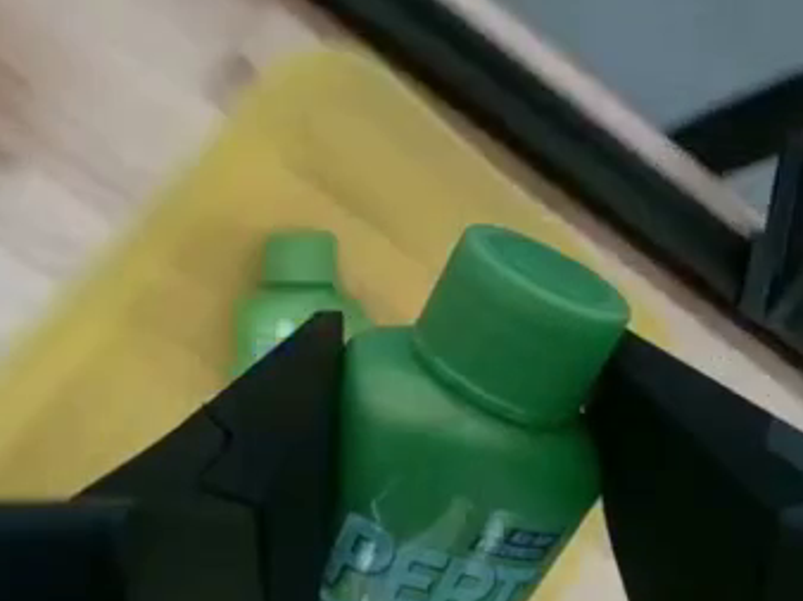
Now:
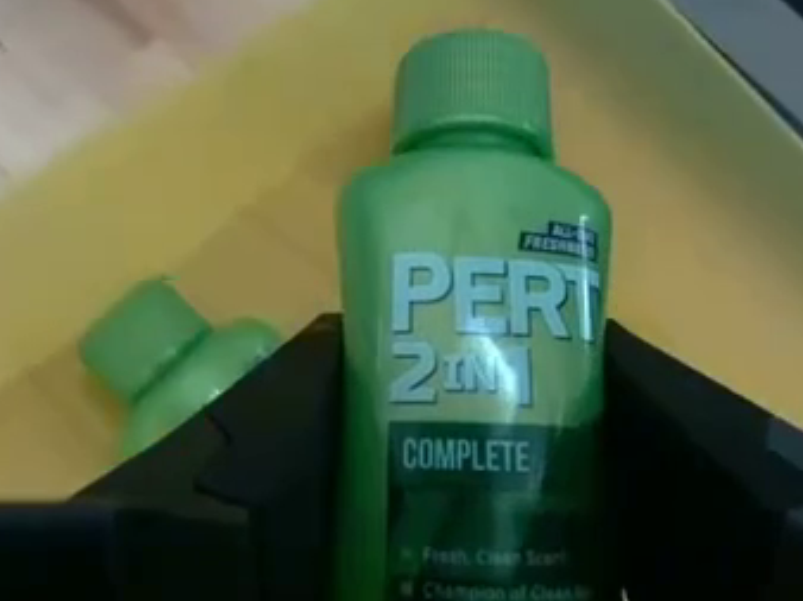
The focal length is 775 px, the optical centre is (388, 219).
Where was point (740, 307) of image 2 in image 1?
hidden
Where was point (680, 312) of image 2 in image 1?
hidden
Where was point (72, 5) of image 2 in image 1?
out of view
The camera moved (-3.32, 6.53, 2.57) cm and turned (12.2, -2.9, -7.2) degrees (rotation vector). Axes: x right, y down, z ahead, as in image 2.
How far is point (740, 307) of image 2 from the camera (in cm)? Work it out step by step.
In image 1: hidden, so can't triangulate
Estimated depth ≈ 16.7 cm
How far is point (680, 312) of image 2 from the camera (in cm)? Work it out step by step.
In image 1: hidden, so can't triangulate
Estimated depth ≈ 17.2 cm
